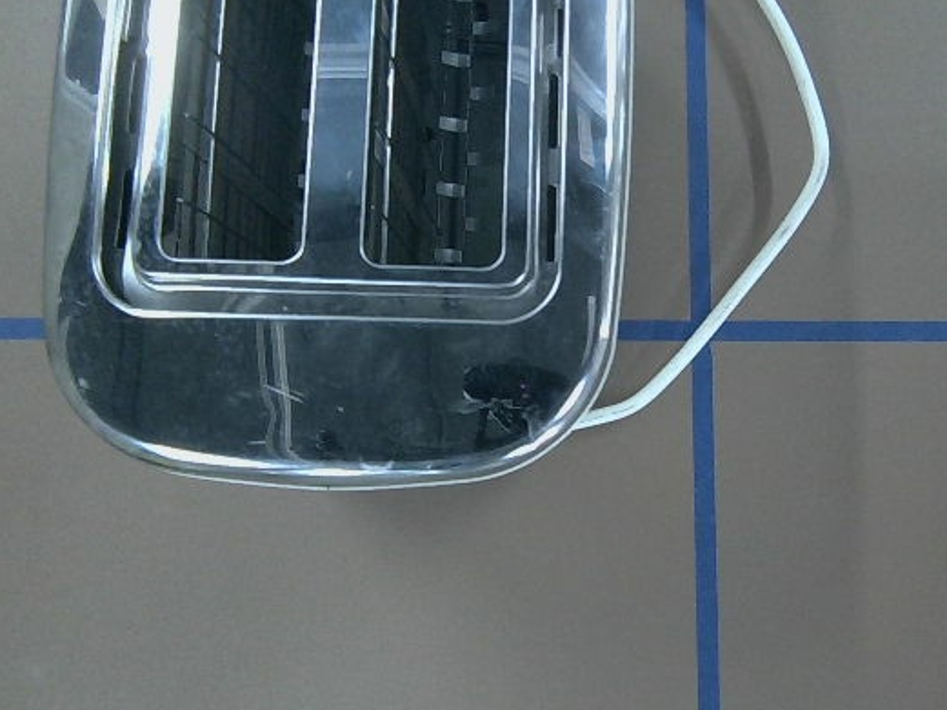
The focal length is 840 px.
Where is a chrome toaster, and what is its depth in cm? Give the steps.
Position in the image: (342, 182)
Endpoints: (46, 199), (626, 199)
Span in the image = 626 - 46 = 580 px
True span ≈ 15.3 cm
Distance = focal length · true span / span in the image = 840 · 15.3 / 580 = 22.2 cm
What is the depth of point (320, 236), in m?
0.219
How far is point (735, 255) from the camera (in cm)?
41.1
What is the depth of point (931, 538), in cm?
39.7
